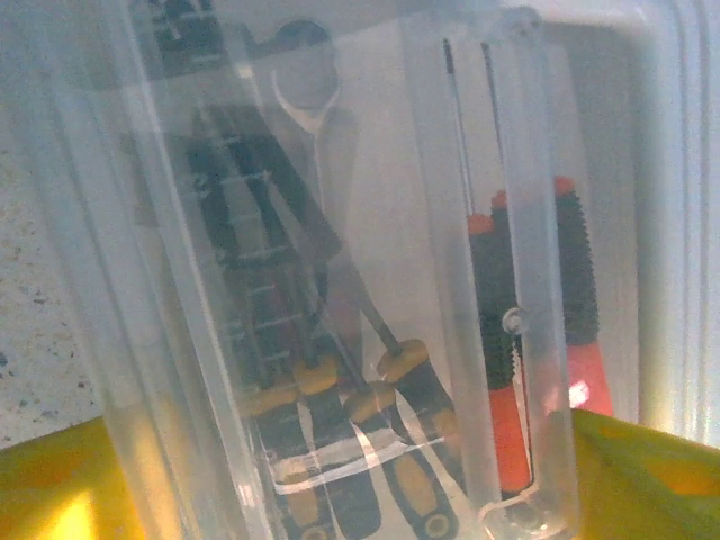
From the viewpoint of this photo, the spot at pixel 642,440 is 7.3 cm away.
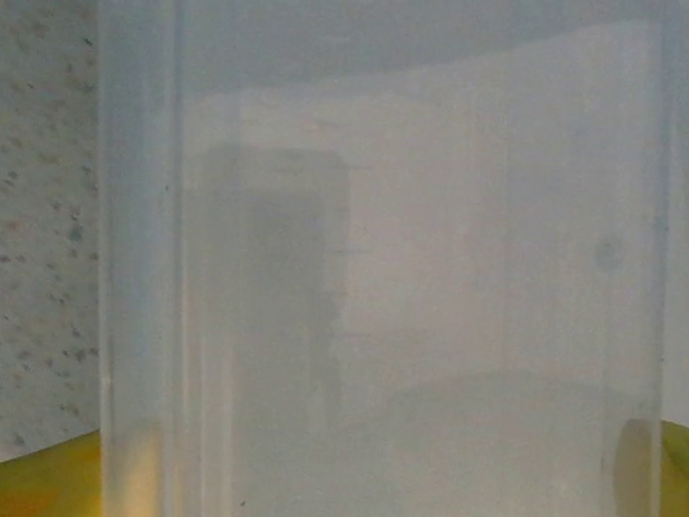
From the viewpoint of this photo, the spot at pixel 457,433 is 20.2 cm away.
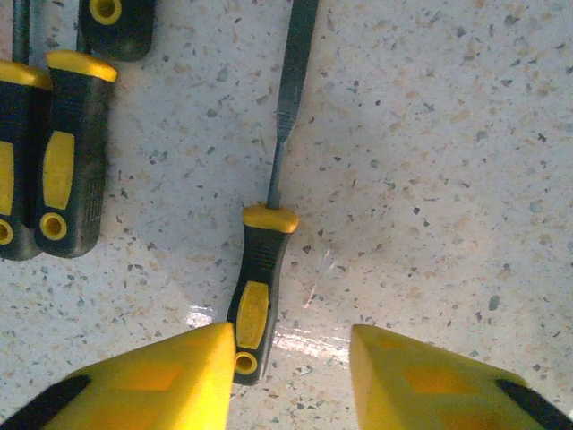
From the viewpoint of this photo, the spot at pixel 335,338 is 12.1 cm away.
